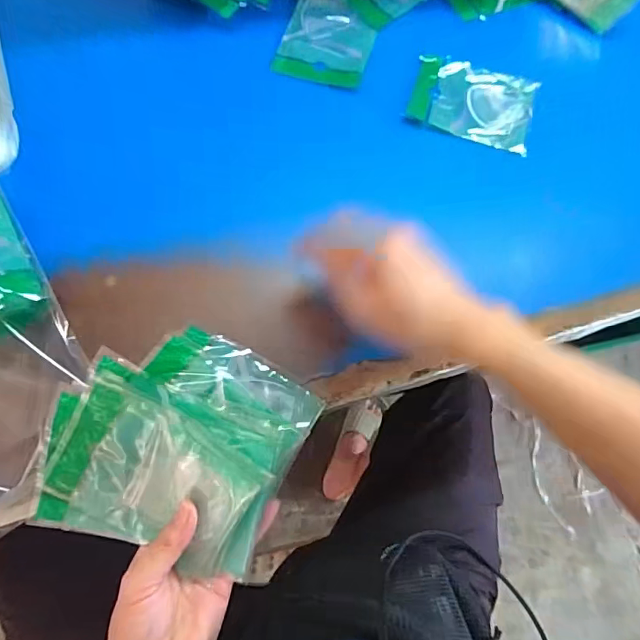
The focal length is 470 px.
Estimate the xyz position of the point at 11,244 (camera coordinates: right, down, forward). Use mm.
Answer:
(-260, -64, 395)

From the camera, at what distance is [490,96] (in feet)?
1.703

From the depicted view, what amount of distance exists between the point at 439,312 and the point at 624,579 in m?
1.054

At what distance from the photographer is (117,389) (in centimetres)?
32.6

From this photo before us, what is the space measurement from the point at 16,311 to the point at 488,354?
363mm

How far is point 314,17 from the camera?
540 millimetres

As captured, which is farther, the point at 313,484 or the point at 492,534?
the point at 313,484

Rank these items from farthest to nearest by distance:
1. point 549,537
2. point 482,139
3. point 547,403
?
1. point 549,537
2. point 482,139
3. point 547,403

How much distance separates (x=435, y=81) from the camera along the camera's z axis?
51.6 centimetres

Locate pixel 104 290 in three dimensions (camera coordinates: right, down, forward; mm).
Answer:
(-190, -26, 411)

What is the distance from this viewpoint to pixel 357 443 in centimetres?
100.2

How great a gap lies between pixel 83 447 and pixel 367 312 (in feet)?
0.760

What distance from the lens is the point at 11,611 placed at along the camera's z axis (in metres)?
0.595

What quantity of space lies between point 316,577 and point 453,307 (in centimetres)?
34.6

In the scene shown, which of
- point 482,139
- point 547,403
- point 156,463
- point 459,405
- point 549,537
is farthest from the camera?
point 549,537

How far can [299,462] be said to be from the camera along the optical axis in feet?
3.500

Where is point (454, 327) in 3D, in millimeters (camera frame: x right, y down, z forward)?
(93, 5, 323)

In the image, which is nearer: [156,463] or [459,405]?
[156,463]

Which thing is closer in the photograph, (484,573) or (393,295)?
(393,295)

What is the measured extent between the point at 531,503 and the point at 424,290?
3.143ft

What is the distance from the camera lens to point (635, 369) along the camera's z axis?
121.8cm

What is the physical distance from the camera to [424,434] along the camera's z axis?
0.625m

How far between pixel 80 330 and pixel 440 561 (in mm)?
414
